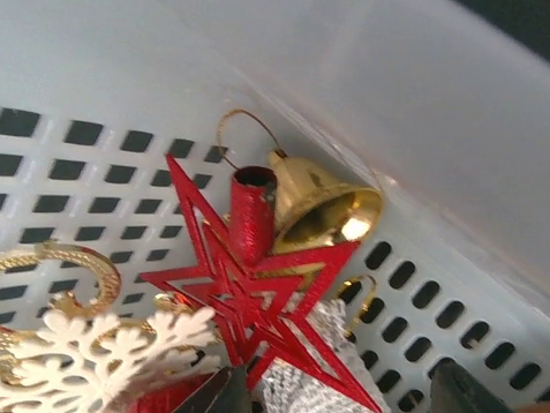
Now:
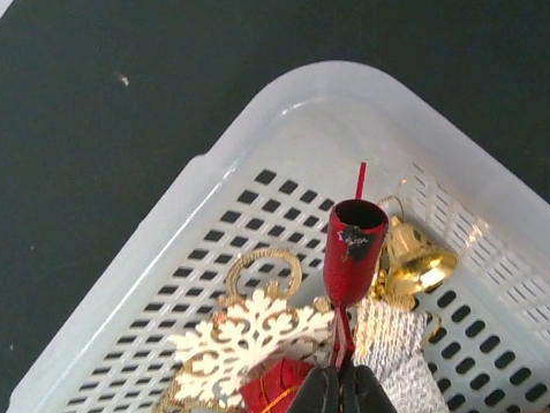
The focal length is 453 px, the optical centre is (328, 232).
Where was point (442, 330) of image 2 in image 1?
[377, 301]
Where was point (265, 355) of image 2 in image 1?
[124, 381]
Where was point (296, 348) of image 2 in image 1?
[171, 361]
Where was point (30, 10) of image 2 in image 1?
out of view
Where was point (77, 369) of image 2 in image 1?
out of view
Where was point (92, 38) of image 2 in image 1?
out of view
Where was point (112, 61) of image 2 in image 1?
out of view
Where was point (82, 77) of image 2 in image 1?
out of view
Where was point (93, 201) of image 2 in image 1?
out of view
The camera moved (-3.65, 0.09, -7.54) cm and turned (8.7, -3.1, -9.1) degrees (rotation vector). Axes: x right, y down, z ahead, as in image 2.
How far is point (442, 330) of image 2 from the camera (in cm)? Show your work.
Same point in image 1: (377, 301)
Lens distortion: small
Corrected for the turn = (377, 301) rotated by (-8.7, 3.1, 9.1) degrees = (387, 383)
Shift in x = 387 - 442 = -55 px
Pixels from centre = 387 - 328 = 59 px
Depth = (focal length * move right - pixels from centre * move ahead) / shift = (453 * (-3.65) - 59 * (-7.54)) / (-55) = (-1653.45 - (-444.86)) / (-55) = -1208.59 / (-55) = 22.0 cm
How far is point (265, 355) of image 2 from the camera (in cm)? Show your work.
Same point in image 1: (124, 381)
Lens distortion: small
Corrected for the turn = (124, 381) rotated by (-8.7, 3.1, 9.1) degrees = (115, 422)
Shift in x = 115 - 265 = -150 px
Pixels from centre = 115 - 328 = -213 px
Depth = (focal length * move right - pixels from centre * move ahead) / shift = (453 * (-3.65) - (-213) * (-7.54)) / (-150) = (-1653.45 - 1606.02) / (-150) = -3259.47 / (-150) = 21.7 cm
